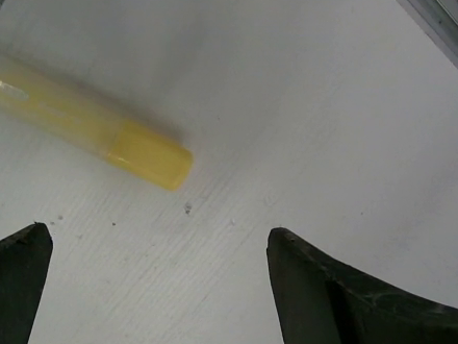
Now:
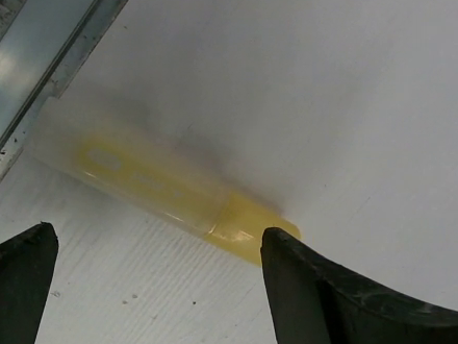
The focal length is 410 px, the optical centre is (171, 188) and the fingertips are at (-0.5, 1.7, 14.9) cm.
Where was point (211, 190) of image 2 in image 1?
[108, 117]
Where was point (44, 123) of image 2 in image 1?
out of view
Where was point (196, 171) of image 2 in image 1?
[96, 103]
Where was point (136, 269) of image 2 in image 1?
[59, 193]
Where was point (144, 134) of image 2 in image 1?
[50, 73]
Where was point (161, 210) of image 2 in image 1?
[67, 135]
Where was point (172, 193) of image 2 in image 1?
[73, 119]
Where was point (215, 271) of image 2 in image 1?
[129, 195]
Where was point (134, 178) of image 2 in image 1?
[40, 107]
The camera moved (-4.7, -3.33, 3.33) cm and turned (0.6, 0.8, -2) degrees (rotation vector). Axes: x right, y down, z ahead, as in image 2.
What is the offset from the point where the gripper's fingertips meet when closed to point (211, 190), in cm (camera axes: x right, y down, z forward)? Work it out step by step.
Same point in image 1: (108, 117)
Lens distortion: small
Without the rotation = (108, 117) rotated by (-0.6, -0.8, 2) degrees = (105, 119)
Parallax in x = 105 - 211 = -106 px
Pixels from centre = 105 - 171 = -66 px
Depth = (focal length · move right - pixels from centre · move ahead) / parallax = (410 · (-4.7) - (-66) · 3.33) / (-106) = (-1927 - (-219.78)) / (-106) = -1707.22 / (-106) = 16.1 cm
Right of the camera = (x - centre x) · depth / focal length = (211 - 171) · 16.1 / 410 = 1.6 cm
Down from the camera = (y - centre y) · depth / focal length = (190 - 188) · 16.1 / 410 = 0.1 cm
Offset = (right, down, depth) - fingertips = (1.6, 0.1, 16.1) - (-0.5, 1.7, 14.9) = (2.1, -1.6, 1.2) cm
Between the fingers? no
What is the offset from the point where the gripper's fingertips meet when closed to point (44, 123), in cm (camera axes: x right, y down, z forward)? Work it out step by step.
Same point in image 1: out of view, so can't triangulate
Estimated depth ≈ 14.1 cm
Right of the camera = (x - centre x) · depth / focal length = (44 - 171) · 14.1 / 410 = -4.4 cm
Down from the camera = (y - centre y) · depth / focal length = (123 - 188) · 14.1 / 410 = -2.2 cm
Offset = (right, down, depth) - fingertips = (-4.4, -2.2, 14.1) - (-0.5, 1.7, 14.9) = (-3.9, -3.9, -0.8) cm
Between the fingers? no
